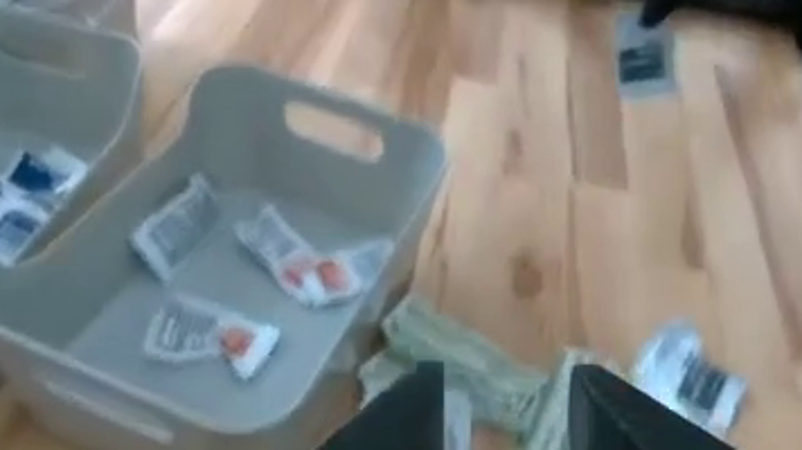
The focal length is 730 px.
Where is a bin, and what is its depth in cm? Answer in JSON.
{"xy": [201, 430], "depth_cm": 24.7}
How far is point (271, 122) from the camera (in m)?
0.396
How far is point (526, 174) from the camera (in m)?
0.492
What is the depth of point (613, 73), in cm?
60.6
